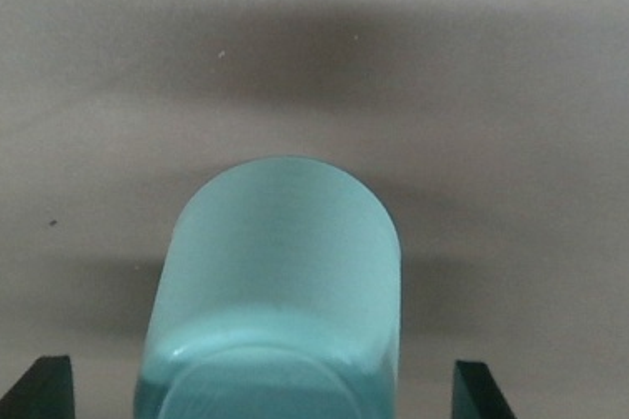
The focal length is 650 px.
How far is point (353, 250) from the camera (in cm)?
16.4
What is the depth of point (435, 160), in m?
0.202
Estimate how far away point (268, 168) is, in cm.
19.6
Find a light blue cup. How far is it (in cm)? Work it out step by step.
Location: (265, 398)
Edges: (149, 335), (396, 351)
Span in pixels = √((396 − 149)² + (351 − 335)²) = 248 px
True span ≈ 5.4 cm
Distance from the camera = focal length × true span / span in pixels = 650 × 5.4 / 248 = 14.2 cm
